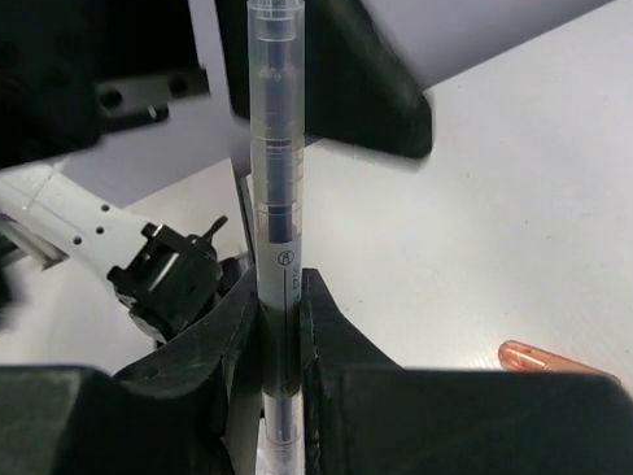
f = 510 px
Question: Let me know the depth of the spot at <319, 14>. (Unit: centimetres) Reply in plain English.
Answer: It's 10.0 centimetres away.

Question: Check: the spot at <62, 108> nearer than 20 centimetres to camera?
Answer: yep

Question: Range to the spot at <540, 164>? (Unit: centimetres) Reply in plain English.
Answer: Approximately 52.1 centimetres.

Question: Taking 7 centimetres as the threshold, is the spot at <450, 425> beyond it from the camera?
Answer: nope

